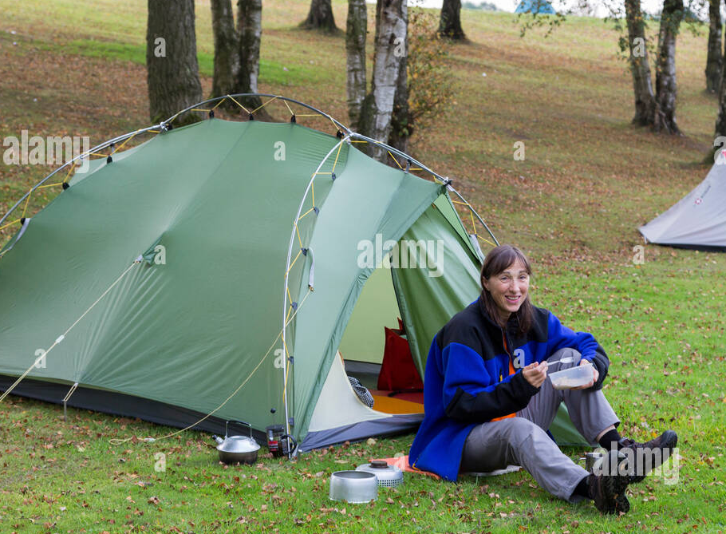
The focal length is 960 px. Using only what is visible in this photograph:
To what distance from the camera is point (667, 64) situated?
23.4 meters

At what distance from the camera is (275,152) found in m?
7.65

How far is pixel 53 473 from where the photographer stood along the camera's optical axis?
232 inches

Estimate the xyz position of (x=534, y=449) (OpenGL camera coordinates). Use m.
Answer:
(0.96, -1.02, -5.29)

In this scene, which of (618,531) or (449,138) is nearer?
(618,531)

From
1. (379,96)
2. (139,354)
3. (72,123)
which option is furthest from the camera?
(72,123)

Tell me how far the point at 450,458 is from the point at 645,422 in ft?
6.72

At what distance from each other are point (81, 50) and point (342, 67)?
6.92 meters

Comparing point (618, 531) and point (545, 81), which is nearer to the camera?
point (618, 531)

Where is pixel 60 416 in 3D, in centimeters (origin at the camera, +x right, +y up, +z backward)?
(-223, -110, -713)

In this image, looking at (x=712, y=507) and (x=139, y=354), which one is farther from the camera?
(x=139, y=354)

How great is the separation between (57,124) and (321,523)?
12162 millimetres

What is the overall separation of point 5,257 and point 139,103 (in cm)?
1090

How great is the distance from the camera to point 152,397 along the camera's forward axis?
692cm

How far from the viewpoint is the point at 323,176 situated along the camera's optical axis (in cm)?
736

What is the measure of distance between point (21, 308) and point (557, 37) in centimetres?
3586

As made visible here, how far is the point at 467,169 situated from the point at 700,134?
1025 centimetres

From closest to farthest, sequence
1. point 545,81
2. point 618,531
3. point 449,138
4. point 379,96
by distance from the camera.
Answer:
point 618,531 → point 379,96 → point 449,138 → point 545,81

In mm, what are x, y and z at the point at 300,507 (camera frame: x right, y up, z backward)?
(-350, -1346, -5347)

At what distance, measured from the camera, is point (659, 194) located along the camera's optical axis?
61.6 feet

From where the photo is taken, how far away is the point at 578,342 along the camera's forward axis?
18.9 feet

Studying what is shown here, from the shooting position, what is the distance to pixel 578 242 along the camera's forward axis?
14.7m

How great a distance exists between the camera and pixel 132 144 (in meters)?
14.9
